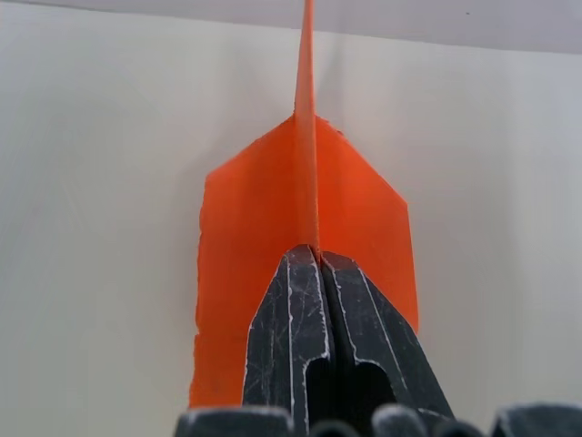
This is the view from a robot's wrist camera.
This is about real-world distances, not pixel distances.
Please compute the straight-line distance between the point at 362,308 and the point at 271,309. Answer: approx. 1.7 cm
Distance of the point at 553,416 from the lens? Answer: approx. 4.4 cm
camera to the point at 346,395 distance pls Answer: approx. 5.9 cm
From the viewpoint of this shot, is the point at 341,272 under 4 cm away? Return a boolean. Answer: false
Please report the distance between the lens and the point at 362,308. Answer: approx. 6.7 cm
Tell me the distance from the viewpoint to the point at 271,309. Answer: approx. 6.9 cm
